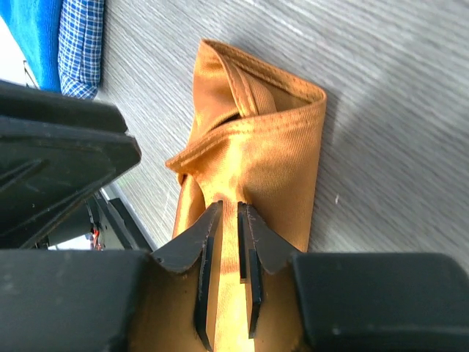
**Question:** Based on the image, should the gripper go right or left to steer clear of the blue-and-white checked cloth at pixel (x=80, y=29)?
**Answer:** right

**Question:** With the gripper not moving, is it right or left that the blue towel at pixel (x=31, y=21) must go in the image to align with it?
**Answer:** right

